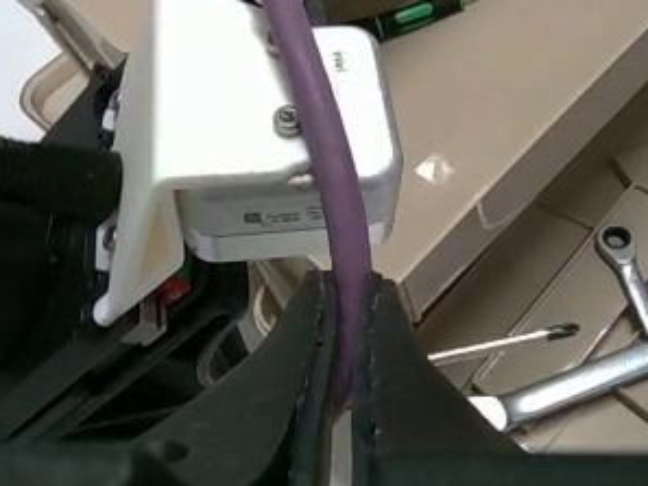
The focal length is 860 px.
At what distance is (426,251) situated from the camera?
0.338 metres

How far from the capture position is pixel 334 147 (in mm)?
136

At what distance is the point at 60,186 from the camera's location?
0.191 metres

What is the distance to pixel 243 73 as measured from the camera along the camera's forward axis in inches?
5.87

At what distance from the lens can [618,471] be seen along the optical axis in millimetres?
34

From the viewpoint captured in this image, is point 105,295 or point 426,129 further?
point 426,129

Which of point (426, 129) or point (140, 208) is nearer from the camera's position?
point (140, 208)

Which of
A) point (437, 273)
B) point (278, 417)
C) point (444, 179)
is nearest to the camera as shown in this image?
point (278, 417)

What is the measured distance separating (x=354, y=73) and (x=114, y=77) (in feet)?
0.280

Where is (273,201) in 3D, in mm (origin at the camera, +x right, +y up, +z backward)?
(-9, 7, -150)

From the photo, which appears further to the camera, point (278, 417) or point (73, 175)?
point (73, 175)

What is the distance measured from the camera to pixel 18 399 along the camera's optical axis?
19.4cm

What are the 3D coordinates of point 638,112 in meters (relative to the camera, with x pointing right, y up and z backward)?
(0.200, 0.083, -0.527)

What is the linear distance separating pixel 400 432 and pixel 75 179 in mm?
128

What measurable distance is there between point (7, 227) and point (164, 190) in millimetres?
62

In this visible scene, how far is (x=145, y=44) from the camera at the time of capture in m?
0.158

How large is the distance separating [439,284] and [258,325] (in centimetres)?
9.5

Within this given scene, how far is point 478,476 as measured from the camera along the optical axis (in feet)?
0.111

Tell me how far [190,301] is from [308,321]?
74mm

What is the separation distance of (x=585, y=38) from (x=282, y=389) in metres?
0.364

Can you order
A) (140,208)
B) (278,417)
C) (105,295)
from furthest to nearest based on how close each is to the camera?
(105,295) > (140,208) > (278,417)

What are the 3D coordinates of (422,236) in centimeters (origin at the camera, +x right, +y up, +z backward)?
(4.3, 0.3, -37.4)

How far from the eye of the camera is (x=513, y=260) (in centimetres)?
49.3
